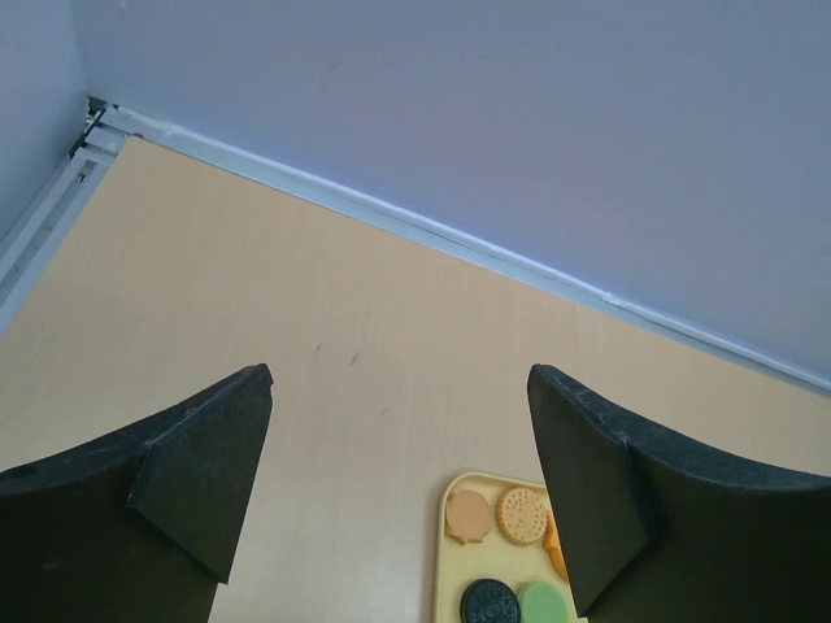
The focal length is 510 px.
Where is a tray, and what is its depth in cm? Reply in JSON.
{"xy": [497, 558], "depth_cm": 42.0}
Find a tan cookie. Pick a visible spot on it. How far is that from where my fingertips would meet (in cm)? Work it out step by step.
Where the fingertips would meet: pixel (399, 374), depth ≈ 14.9 cm
Tan cookie: pixel (521, 509), depth ≈ 44.0 cm
Forward = object depth − fingertip depth = 44.0 − 14.9 = 29.1 cm
Right of the fingertips ≈ 9.4 cm
Down from the fingertips ≈ 15.0 cm
Distance = √(forward² + right² + down²) = √(29.1² + 9.4² + 15.0²) = 34.1 cm
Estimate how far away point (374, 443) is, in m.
0.425
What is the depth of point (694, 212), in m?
0.527
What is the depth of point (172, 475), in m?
0.092
